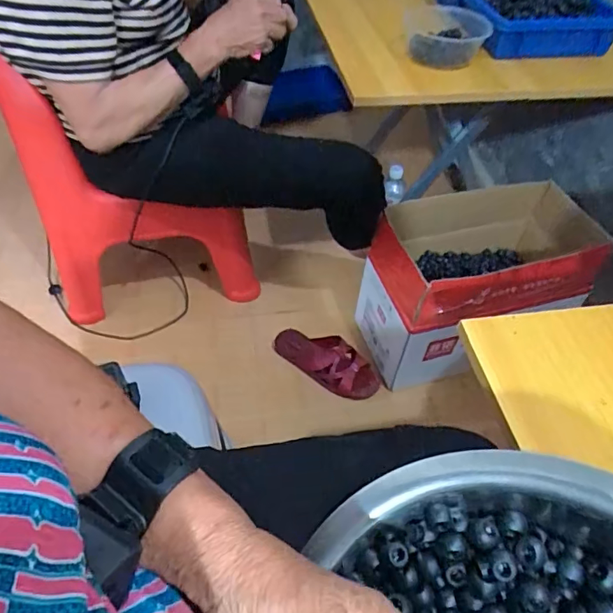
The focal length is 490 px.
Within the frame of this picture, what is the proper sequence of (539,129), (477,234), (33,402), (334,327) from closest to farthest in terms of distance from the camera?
(33,402)
(477,234)
(334,327)
(539,129)

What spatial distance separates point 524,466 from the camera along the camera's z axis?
29.4 centimetres

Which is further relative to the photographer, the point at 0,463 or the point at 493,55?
the point at 493,55

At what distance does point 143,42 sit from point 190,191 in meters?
0.23

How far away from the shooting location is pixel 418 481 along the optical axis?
1.071 feet

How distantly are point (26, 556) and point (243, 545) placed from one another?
113 mm

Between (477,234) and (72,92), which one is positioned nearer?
(72,92)

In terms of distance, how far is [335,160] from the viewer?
0.81 m

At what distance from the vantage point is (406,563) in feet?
1.03

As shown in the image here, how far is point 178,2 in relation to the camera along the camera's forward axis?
2.454ft

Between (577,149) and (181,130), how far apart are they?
920 millimetres

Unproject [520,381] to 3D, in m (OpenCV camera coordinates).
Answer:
(0.183, 0.064, 0.420)

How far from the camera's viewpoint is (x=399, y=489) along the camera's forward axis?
330 mm

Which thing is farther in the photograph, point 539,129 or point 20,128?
point 539,129

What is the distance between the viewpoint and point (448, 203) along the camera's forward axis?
946 mm

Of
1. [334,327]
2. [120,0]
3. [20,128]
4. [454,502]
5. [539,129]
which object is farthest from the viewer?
[539,129]

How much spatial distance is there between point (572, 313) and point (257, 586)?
0.40 metres

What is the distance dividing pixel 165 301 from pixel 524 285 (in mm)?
733

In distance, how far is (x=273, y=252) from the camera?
1.21 meters

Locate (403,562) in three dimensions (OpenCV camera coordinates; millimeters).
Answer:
(62, 164, 314)

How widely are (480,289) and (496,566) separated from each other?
581 millimetres

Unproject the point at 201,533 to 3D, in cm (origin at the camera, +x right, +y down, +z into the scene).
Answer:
(-5.3, 11.5, 24.9)

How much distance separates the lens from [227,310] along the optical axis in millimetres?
1099
